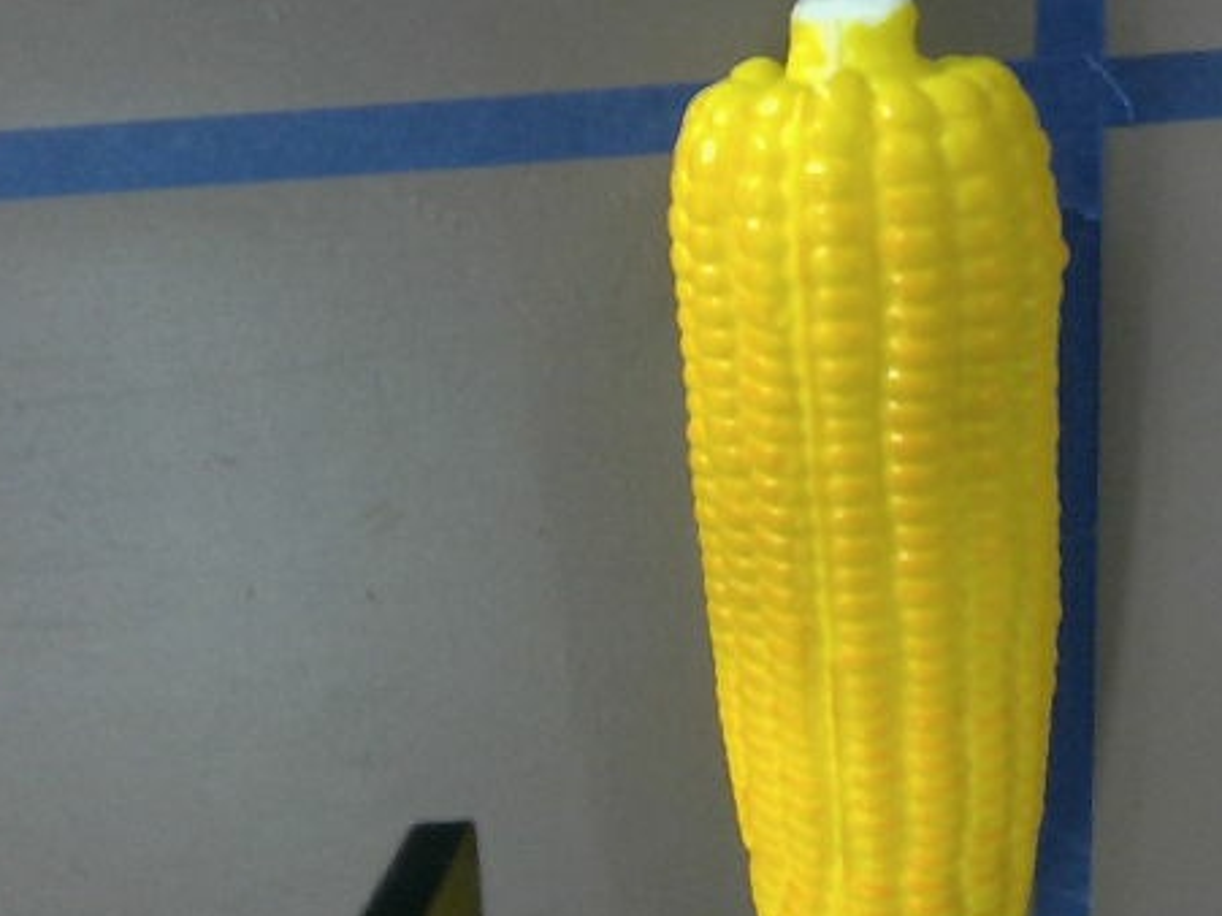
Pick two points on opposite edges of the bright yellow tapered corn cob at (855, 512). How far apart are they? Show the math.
True size ≈ 4.7 cm
Endpoints: (697, 512), (1055, 512)
Size in the image = 1055 - 697 = 358 px
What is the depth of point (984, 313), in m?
0.146
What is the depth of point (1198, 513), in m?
0.204
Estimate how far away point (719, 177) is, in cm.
15.0
